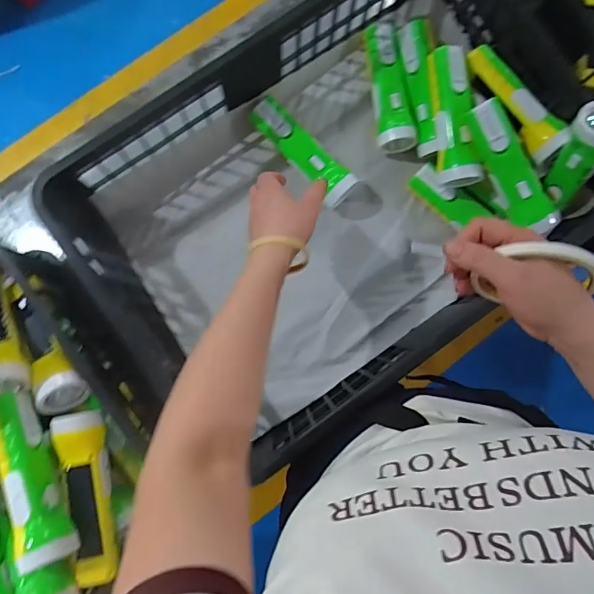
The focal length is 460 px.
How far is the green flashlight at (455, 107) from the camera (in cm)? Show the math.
Edge pixels: (444, 45), (462, 187)
True size ~ 18.2 cm
Apparent size = sqrt((462 - 444)**2 + (187 - 45)**2) = 143 px
Depth = focal length * true size / apparent size = 460 * 18.2 / 143 = 58.5 cm
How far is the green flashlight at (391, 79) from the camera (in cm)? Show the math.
Edge pixels: (380, 21), (399, 153)
True size ~ 18.4 cm
Apparent size = sqrt((399 - 380)**2 + (153 - 21)**2) = 133 px
Depth = focal length * true size / apparent size = 460 * 18.4 / 133 = 63.6 cm
